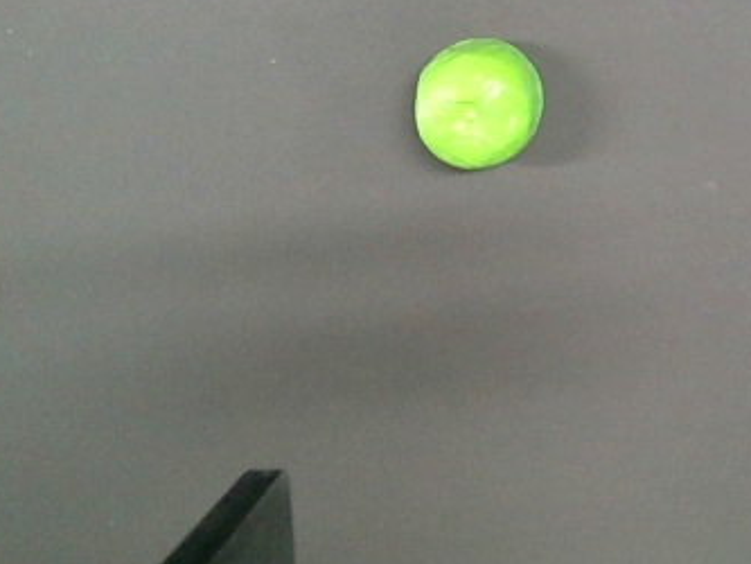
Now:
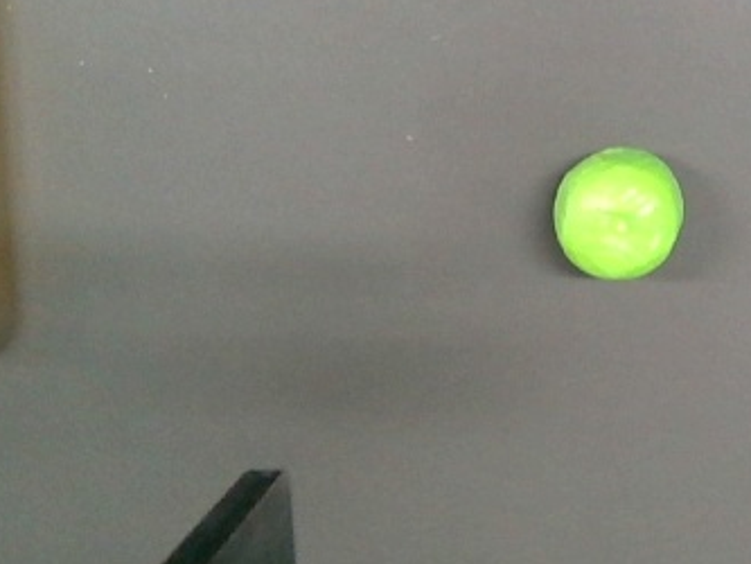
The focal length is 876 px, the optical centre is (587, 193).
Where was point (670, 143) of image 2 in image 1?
[525, 28]
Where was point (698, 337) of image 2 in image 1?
[585, 216]
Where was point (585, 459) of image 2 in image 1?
[497, 348]
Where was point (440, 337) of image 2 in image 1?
[338, 250]
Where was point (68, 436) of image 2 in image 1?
[9, 393]
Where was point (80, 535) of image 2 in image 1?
[40, 483]
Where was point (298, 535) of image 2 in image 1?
[241, 456]
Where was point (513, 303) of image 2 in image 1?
[400, 208]
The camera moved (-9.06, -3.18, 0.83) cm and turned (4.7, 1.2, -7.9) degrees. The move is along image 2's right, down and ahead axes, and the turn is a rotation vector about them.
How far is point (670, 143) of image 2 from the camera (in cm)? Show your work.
In image 1: (525, 28)
Lens distortion: small
Corrected for the turn = (525, 28) rotated by (-4.7, -1.2, 7.9) degrees = (526, 93)
Shift in x = 526 - 670 = -144 px
Pixels from centre = 526 - 587 = -61 px
Depth = (focal length * move right - pixels from centre * move ahead) / shift = (876 * (-9.06) - (-61) * 0.83) / (-144) = (-7936.56 - (-50.63)) / (-144) = -7885.93 / (-144) = 54.8 cm
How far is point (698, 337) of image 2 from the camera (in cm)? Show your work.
In image 1: (585, 216)
Lens distortion: small
Corrected for the turn = (585, 216) rotated by (-4.7, -1.2, 7.9) degrees = (559, 286)
Shift in x = 559 - 698 = -139 px
Pixels from centre = 559 - 587 = -28 px
Depth = (focal length * move right - pixels from centre * move ahead) / shift = (876 * (-9.06) - (-28) * 0.83) / (-139) = (-7936.56 - (-23.24)) / (-139) = -7913.32 / (-139) = 56.9 cm
